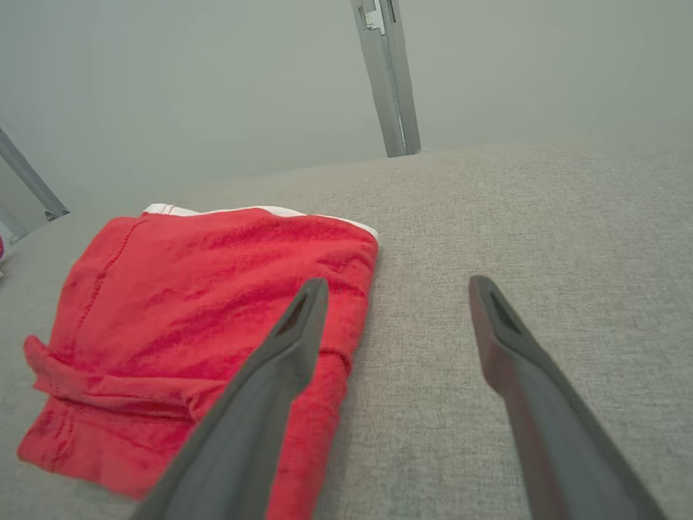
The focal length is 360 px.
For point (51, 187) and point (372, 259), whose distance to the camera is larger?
point (51, 187)

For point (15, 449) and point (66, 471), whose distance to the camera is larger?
point (15, 449)

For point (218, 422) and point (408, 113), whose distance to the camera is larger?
point (408, 113)

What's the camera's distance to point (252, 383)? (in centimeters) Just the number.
7.5

